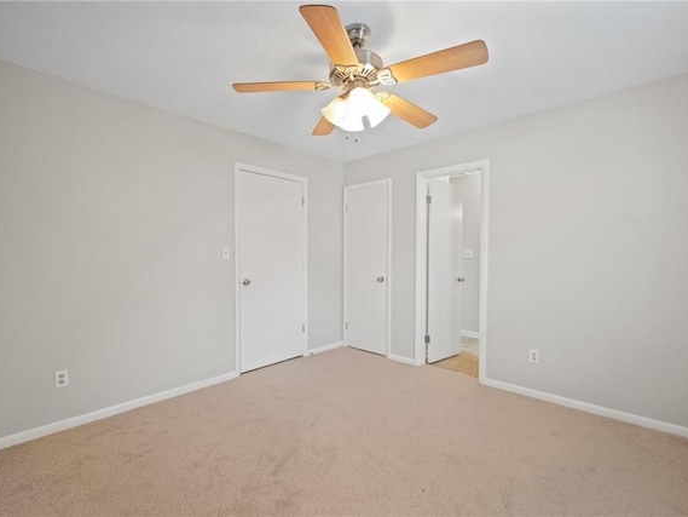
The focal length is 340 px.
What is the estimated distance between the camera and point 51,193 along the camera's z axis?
216 cm

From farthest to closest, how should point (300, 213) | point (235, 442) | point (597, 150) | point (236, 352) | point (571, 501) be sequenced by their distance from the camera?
point (300, 213)
point (236, 352)
point (597, 150)
point (235, 442)
point (571, 501)

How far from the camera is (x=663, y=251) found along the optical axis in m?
2.32

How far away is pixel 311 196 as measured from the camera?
3.91 meters

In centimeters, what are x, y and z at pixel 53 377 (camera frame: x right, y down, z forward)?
(-195, 79, 217)

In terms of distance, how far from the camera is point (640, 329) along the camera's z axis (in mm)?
2413

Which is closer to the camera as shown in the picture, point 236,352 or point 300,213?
point 236,352

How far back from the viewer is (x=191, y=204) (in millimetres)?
2867

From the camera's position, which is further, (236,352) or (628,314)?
(236,352)

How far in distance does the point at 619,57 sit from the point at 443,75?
1.00 m

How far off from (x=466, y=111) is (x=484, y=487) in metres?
2.60

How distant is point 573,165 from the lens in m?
2.65

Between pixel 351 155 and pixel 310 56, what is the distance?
2.03m

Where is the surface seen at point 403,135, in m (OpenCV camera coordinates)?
(0.57, -1.20, 3.29)

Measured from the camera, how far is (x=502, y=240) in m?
3.01

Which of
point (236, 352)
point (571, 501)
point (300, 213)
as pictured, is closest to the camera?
point (571, 501)

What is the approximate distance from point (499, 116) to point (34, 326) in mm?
3786

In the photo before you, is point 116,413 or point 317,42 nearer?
point 317,42

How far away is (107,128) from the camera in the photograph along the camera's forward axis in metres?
2.39

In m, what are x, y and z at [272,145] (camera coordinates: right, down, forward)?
(-0.75, -1.17, 3.47)

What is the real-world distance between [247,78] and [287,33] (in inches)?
21.6

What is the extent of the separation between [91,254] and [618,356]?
152 inches

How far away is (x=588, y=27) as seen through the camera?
5.83 ft
